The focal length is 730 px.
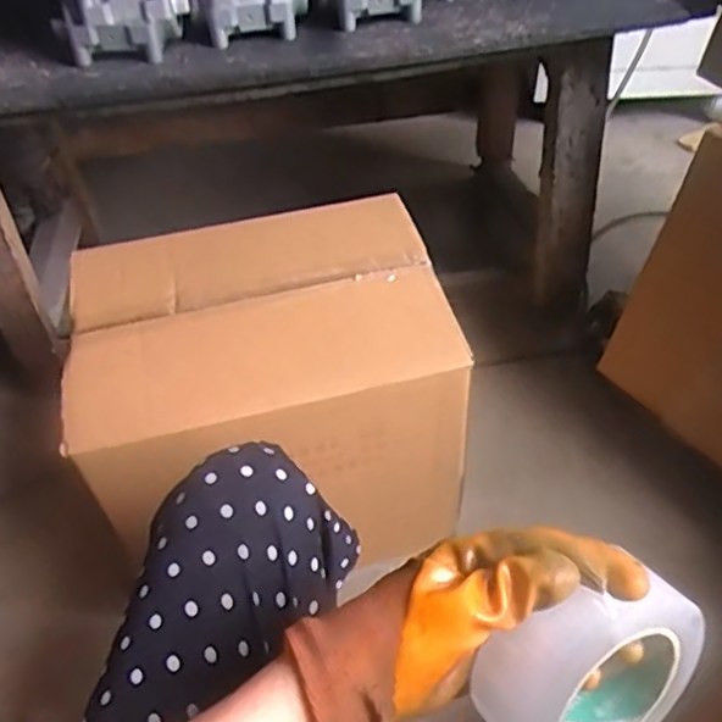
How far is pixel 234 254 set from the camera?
767 millimetres

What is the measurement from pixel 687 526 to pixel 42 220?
3.527 feet

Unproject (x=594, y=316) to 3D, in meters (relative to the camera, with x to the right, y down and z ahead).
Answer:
(0.369, -0.070, 1.151)

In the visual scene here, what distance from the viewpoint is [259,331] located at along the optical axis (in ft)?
2.328

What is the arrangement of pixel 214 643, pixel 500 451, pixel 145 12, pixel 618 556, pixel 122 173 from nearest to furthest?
pixel 618 556, pixel 214 643, pixel 145 12, pixel 500 451, pixel 122 173

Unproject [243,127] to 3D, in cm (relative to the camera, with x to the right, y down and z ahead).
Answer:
(-20.8, -41.2, 128.5)

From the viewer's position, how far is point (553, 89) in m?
0.963

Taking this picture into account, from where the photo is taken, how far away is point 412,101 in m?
1.352

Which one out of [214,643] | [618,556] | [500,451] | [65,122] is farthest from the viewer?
[65,122]

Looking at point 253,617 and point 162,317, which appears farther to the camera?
point 162,317

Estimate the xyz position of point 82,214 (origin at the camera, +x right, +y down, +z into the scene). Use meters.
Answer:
(-0.477, -0.251, 1.246)

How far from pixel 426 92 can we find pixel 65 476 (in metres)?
0.912

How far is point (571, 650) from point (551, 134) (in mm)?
803

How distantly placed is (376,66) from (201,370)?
1.388ft

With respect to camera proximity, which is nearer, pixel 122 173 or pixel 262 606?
pixel 262 606

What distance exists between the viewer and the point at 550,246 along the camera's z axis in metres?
1.102

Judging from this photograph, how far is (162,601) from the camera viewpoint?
1.446 ft

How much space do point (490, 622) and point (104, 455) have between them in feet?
1.331

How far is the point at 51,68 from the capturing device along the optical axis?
34.21 inches

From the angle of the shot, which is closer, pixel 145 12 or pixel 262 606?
pixel 262 606

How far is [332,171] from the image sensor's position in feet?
4.534

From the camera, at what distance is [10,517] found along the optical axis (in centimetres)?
96.7

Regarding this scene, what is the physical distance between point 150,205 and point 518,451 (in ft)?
2.538
